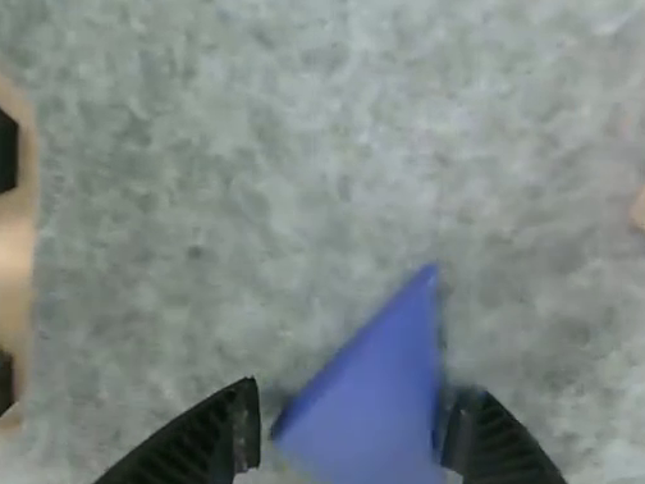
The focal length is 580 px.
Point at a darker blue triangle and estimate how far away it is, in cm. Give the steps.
Location: (376, 403)
Opposite edges: (286, 404), (444, 408)
Apparent span = √((444 − 286)² + (408 − 404)²) = 158 px
Real span ≈ 3.3 cm
Distance = focal length × real span ÷ apparent span = 580 × 3.3 ÷ 158 = 12.1 cm
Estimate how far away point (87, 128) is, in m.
0.10
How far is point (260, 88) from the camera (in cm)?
9.8
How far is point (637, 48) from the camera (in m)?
0.09
